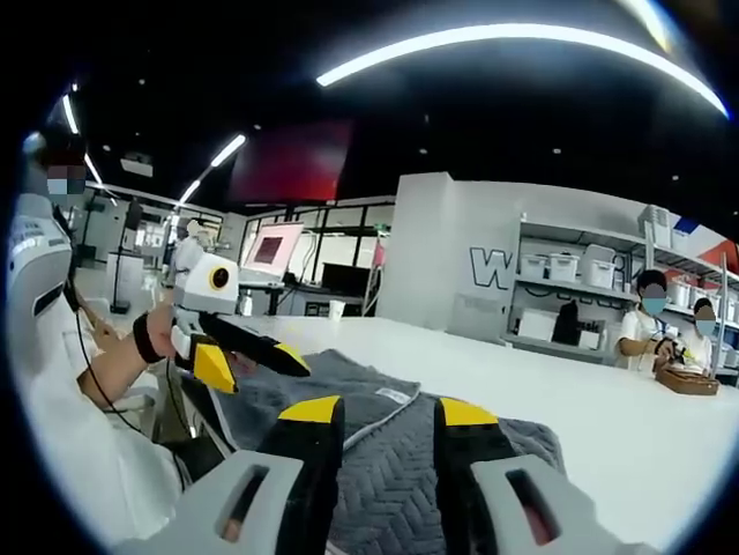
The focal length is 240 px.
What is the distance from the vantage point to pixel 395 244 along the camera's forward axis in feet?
9.928

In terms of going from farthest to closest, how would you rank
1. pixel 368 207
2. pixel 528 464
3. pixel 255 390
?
pixel 368 207 > pixel 255 390 > pixel 528 464

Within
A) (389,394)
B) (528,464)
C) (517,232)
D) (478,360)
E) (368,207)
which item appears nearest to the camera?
(528,464)

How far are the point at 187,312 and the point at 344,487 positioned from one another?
0.230m

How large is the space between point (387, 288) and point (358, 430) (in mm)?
2748

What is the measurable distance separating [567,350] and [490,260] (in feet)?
4.684

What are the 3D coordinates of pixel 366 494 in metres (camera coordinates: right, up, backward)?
(-0.013, -0.180, -0.156)

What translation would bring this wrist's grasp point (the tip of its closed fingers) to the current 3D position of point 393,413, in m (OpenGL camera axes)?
(0.004, -0.122, -0.185)

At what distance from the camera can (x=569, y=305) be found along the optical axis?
200.8cm

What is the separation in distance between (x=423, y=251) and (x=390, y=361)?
2.401 meters

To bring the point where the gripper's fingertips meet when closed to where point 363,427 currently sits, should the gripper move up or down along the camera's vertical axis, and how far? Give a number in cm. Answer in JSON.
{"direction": "down", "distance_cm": 11.8}

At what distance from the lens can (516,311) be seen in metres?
2.354

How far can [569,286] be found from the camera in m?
1.721

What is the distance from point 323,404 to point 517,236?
2.392 m

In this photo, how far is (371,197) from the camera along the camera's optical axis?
13.869 feet

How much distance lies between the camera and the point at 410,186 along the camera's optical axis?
3.039 m

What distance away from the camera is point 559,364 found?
772 mm

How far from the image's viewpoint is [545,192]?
2.400 meters

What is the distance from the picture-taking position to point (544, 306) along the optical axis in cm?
236.0

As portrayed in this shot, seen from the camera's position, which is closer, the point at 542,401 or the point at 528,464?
the point at 528,464

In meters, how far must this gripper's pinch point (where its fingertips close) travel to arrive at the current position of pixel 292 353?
0.154

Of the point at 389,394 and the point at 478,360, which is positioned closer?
the point at 389,394

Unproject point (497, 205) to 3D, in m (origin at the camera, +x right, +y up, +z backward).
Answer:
(1.455, 1.046, -2.722)

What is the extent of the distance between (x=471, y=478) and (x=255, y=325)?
0.723 meters

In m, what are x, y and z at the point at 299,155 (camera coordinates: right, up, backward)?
(-0.317, 0.510, -0.803)

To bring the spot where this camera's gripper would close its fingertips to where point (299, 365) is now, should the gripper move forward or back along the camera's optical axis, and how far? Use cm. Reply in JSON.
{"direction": "forward", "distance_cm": 10.3}
